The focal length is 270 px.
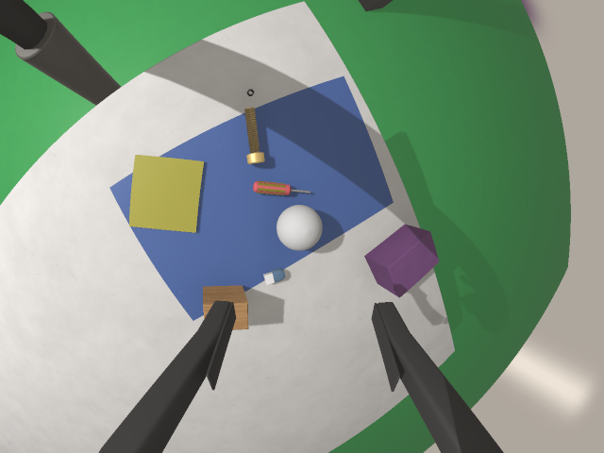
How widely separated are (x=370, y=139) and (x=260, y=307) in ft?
1.123

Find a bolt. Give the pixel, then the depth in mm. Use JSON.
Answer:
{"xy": [253, 138], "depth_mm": 358}

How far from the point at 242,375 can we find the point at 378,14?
191.0 cm

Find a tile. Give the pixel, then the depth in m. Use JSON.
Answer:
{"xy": [165, 193], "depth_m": 0.342}

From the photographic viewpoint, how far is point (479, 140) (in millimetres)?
1742

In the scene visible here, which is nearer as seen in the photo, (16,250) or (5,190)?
(16,250)

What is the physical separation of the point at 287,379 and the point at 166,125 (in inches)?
19.87

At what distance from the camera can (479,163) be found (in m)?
1.780

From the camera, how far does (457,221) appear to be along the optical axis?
1780 mm

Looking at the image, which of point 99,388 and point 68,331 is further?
point 99,388

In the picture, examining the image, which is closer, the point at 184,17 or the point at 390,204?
the point at 390,204

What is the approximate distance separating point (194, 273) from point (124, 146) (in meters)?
0.217

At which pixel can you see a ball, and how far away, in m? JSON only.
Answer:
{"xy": [299, 227], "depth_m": 0.356}

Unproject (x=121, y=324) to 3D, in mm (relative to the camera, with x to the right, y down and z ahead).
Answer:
(-298, 161, 351)

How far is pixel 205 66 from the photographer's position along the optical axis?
0.327 metres

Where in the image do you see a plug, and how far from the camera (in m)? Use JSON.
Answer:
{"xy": [274, 276], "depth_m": 0.410}

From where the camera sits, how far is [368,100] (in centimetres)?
135.6

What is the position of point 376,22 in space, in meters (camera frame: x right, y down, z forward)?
(0.458, -1.262, 1.273)

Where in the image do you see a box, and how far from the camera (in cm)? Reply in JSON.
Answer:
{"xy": [403, 259], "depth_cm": 42.0}

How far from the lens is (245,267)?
40.8 cm

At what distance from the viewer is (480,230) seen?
75.71 inches

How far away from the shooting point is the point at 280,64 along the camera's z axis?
36.3cm

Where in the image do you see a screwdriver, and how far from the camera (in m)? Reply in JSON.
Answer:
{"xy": [274, 188], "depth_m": 0.382}
